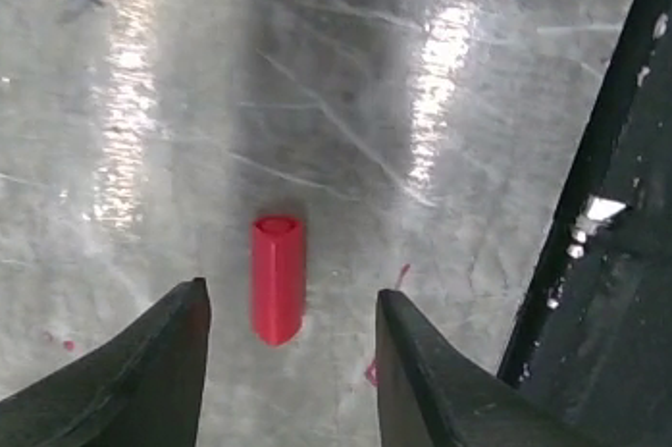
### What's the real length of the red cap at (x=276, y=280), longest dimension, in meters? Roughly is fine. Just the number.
0.03

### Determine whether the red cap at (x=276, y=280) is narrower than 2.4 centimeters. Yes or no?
Yes

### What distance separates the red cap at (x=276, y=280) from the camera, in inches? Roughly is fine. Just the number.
7

